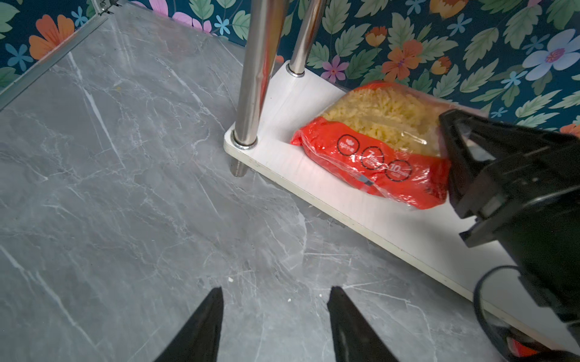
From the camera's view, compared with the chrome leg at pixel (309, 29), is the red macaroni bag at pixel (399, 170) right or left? Right.
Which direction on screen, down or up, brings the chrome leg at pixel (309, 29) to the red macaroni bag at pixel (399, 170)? Down.
